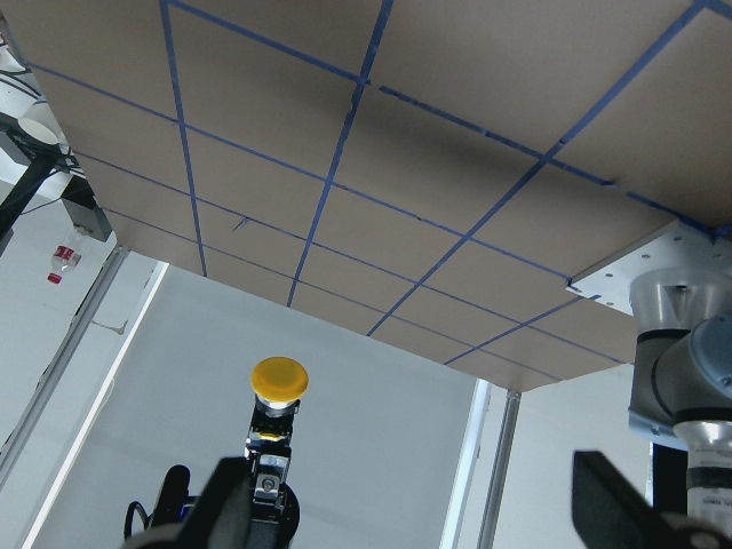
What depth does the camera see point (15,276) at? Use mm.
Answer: 2274
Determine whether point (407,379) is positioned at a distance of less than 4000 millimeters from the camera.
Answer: Yes.
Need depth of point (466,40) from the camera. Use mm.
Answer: 525
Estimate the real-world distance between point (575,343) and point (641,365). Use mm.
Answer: 452
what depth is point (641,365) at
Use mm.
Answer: 686
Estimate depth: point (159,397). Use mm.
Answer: 2287
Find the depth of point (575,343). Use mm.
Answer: 1129
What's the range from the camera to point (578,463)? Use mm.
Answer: 142
